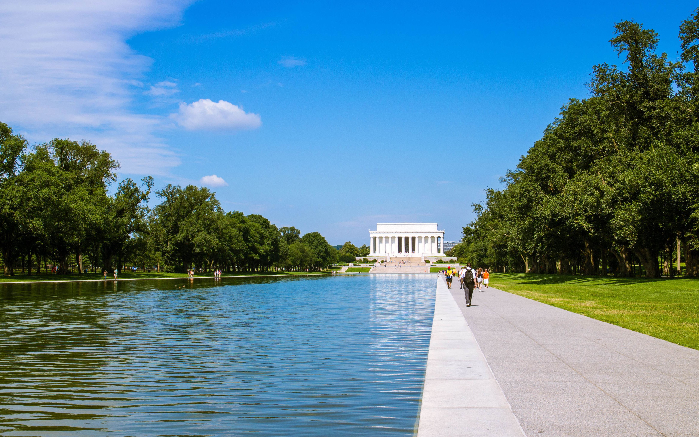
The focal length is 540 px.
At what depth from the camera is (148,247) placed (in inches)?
2827

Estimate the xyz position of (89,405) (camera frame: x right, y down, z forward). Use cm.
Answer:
(-387, 278, 806)

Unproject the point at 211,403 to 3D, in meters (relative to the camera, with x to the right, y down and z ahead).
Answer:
(-2.08, 2.79, 8.15)

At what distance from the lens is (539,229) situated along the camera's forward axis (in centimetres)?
4478

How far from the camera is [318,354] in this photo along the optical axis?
12367 millimetres

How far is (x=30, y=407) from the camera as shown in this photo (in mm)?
7938

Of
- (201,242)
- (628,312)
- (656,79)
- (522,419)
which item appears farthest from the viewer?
(201,242)

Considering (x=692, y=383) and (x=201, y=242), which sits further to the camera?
(x=201, y=242)

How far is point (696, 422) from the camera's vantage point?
582cm

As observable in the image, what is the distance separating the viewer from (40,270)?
7575 centimetres

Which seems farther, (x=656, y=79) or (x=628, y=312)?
(x=656, y=79)

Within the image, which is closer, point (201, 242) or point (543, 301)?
point (543, 301)

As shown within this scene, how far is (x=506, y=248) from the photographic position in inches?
2778

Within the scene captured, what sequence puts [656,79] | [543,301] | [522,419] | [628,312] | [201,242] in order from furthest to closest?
[201,242] → [656,79] → [543,301] → [628,312] → [522,419]

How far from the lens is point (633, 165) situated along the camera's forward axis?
125 ft

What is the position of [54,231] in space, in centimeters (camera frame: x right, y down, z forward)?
(-3031, 132, 5566)

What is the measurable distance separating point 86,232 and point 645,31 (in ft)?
184

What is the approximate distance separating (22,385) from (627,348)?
11328mm

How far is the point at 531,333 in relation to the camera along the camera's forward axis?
520 inches

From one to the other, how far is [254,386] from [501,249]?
69977 mm

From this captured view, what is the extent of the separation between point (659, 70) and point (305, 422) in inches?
1552

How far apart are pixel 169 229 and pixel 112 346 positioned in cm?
6936

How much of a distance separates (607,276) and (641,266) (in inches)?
481
